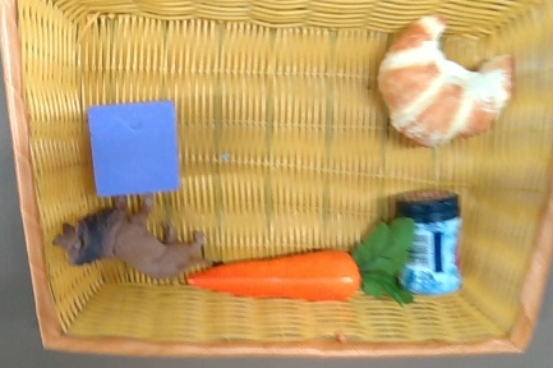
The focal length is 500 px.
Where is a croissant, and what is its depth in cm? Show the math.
Position in the image: (441, 81)
Opposite edges: (384, 57), (497, 117)
Span in pixels = sqrt((497 - 384)^2 + (117 - 57)^2) = 128 px
Physical span: about 9.5 cm
Depth = focal length * physical span / span in pixels = 500 * 9.5 / 128 = 37.1 cm
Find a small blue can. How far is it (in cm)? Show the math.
Position in the image: (432, 242)
Opposite edges: (428, 199), (430, 294)
Span in pixels = sqrt((430 - 428)^2 + (294 - 199)^2) = 95 px
Physical span: about 7.8 cm
Depth = focal length * physical span / span in pixels = 500 * 7.8 / 95 = 41.1 cm
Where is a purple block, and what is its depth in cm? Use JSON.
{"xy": [136, 148], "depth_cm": 34.6}
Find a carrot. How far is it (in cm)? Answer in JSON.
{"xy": [276, 276], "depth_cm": 41.5}
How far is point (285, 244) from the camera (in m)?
0.44
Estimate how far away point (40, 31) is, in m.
0.34
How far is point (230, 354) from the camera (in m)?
0.39
